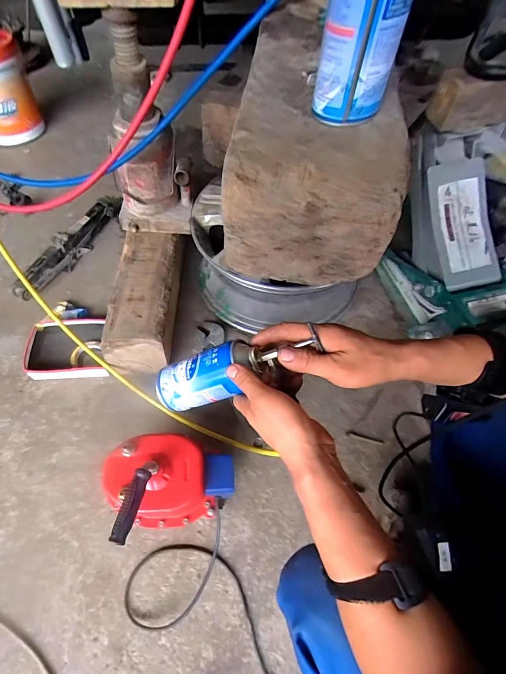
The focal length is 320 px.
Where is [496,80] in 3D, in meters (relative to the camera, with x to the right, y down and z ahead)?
(0.430, -0.457, 0.741)

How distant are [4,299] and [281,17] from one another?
897 mm

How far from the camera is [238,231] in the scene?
1.222 ft

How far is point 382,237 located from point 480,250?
63.8 cm

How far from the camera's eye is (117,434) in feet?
2.295

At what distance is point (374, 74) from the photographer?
338mm

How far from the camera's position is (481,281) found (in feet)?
2.789

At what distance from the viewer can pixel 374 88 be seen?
0.346 metres

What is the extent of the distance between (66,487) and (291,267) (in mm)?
646

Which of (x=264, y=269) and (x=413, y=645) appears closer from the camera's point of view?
(x=413, y=645)

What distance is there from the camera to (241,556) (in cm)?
58.5

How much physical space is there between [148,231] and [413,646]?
34.79 inches

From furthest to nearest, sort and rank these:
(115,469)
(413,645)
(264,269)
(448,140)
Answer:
(448,140), (115,469), (264,269), (413,645)

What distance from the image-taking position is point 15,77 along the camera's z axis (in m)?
1.154

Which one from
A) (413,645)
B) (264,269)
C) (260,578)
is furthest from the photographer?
(260,578)

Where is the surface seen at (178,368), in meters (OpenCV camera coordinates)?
(-0.099, 0.045, 0.394)

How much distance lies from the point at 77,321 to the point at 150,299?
8.93 inches

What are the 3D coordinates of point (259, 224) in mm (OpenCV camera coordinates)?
(0, -109, 355)

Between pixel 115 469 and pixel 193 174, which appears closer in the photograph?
pixel 115 469

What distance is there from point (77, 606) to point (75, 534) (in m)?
0.126

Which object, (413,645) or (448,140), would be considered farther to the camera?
(448,140)

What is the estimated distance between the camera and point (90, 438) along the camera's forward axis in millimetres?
685

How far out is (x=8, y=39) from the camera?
3.623 feet
